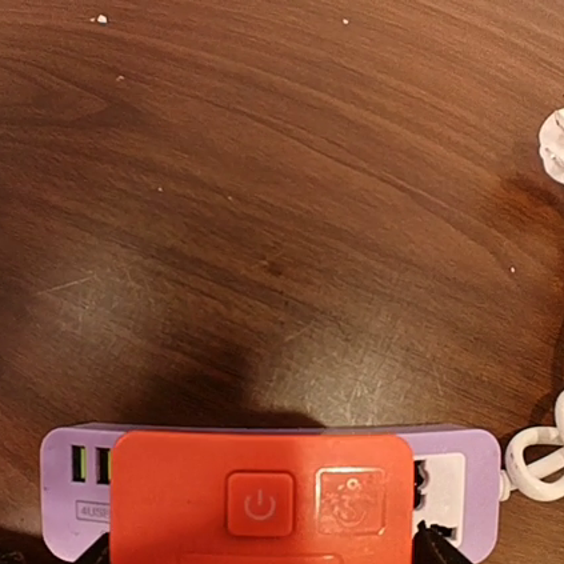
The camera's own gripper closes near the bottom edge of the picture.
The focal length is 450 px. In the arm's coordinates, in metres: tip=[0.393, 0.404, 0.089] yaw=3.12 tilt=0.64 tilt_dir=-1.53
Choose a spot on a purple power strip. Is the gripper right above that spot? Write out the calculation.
Purple power strip: at (75, 507)
Spot straight below the gripper: (268, 558)
Error right in the image ≈ -0.067 m
Error up in the image ≈ 0.001 m
Image right, in the arm's axes = (cos(yaw), sin(yaw)) = (cos(3.12), sin(3.12)) = (-1.000, 0.022)
Image up, in the arm's axes = (-sin(yaw), cos(yaw)) = (-0.022, -1.000)
Move = error right · image right + error up · image up = -0.067 · (-1.000, 0.022) + 0.001 · (-0.022, -1.000) = (0.067, -0.002) m
Target = tip + move = (0.393, 0.404) + (0.067, -0.002) = (0.460, 0.402) m
Length of the move = √(0.067² + (-0.002)²) = 0.067 m
Lined up (within 0.02 m)? 0.067 ≥ 0.02, so no
